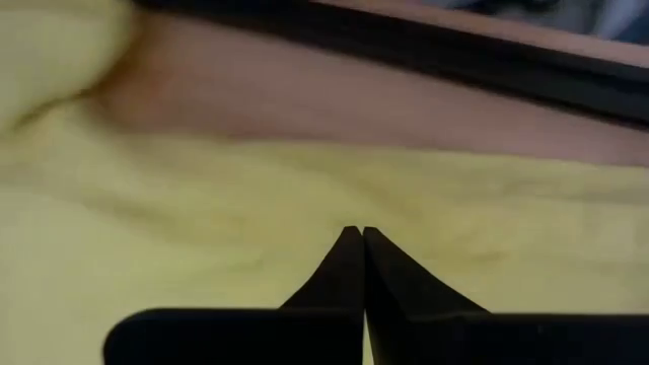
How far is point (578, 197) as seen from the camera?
0.507 ft

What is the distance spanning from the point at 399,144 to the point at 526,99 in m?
0.066

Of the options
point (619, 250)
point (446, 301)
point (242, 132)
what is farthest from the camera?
point (242, 132)

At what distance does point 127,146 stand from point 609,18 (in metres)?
0.279

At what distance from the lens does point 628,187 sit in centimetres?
15.0

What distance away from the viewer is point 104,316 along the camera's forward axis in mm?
210

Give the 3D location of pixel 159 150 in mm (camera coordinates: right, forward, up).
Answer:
(-107, 212, 22)

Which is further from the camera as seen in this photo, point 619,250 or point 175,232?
point 175,232

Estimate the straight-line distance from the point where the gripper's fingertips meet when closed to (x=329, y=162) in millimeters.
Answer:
83

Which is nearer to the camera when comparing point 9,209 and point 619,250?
point 619,250

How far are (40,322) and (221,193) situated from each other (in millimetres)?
161

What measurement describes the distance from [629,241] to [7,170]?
1.242 feet

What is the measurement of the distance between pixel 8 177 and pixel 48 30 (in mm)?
112

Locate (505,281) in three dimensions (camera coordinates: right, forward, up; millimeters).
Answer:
(88, 159, -47)

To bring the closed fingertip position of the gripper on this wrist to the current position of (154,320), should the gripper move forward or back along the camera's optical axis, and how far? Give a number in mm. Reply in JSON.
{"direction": "back", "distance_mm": 75}

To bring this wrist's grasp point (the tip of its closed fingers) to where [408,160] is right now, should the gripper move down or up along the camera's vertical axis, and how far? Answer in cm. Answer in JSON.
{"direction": "up", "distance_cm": 3.1}

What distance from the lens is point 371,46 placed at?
181mm

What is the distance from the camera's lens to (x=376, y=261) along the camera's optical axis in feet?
0.260

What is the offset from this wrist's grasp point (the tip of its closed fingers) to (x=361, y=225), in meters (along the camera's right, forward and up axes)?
(0.009, 0.068, -0.004)

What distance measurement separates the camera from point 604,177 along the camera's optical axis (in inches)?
6.02

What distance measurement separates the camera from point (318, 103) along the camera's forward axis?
0.191 metres

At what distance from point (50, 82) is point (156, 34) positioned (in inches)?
2.93

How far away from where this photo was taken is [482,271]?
161mm

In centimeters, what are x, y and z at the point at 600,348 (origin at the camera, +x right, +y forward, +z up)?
(2.9, 3.4, -1.7)

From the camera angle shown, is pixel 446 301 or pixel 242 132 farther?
pixel 242 132

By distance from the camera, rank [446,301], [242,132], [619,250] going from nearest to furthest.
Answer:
[446,301] → [619,250] → [242,132]

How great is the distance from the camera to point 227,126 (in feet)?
0.671
